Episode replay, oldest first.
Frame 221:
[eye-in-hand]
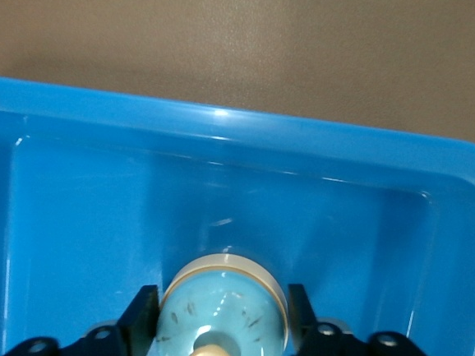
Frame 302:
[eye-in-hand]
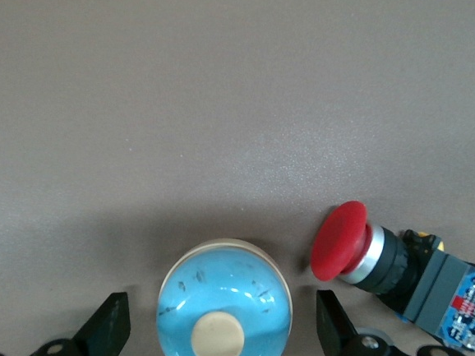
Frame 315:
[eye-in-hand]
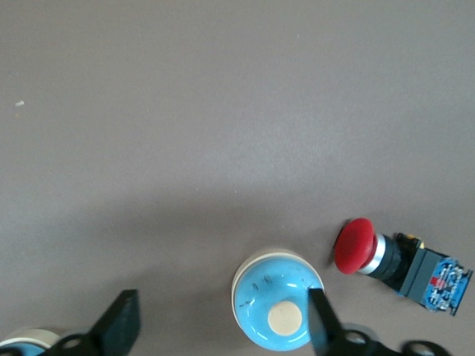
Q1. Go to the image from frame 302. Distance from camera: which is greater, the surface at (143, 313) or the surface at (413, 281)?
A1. the surface at (143, 313)

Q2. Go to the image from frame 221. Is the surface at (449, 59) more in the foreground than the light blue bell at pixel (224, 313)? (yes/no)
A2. no

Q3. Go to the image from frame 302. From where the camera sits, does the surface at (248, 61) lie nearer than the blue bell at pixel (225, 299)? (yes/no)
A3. no

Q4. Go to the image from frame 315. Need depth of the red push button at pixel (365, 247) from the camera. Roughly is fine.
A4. 0.19 m

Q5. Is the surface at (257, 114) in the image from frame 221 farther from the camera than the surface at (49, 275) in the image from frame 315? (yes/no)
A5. no

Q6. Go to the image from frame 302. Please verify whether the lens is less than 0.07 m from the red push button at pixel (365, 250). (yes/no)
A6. no

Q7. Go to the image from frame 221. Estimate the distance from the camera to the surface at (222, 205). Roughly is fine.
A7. 0.16 m

